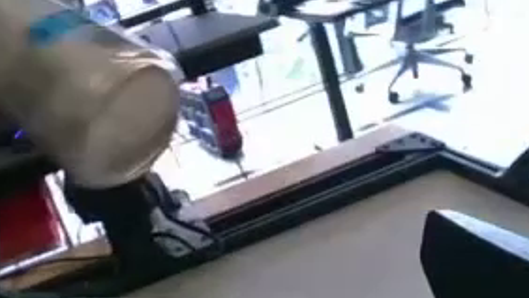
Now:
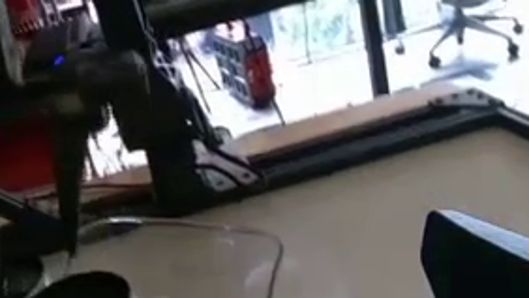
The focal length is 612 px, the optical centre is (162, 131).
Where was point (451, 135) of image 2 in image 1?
[399, 181]
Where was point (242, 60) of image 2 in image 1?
[207, 112]
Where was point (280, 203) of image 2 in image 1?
[239, 264]
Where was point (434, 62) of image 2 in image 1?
[393, 98]
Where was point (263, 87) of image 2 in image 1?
[229, 137]
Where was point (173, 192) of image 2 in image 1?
[134, 261]
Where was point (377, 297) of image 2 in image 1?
out of view
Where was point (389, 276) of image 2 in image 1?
out of view
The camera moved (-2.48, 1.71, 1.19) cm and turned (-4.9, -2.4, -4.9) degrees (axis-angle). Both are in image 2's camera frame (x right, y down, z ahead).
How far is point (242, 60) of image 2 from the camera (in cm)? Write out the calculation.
Match in image 1: (207, 112)
Lens distortion: small
Corrected for the turn = (207, 112) rotated by (4.9, 2.4, 4.9) degrees = (237, 64)
Shift in x = 237 - 242 = -5 px, too small to triangulate
Estimated depth ≈ 314.4 cm
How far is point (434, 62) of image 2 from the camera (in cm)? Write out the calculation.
Match in image 1: (393, 98)
Lens distortion: small
Corrected for the turn = (393, 98) rotated by (4.9, 2.4, 4.9) degrees = (429, 66)
Shift in x = 429 - 434 = -5 px, too small to triangulate
Estimated depth ≈ 333.4 cm
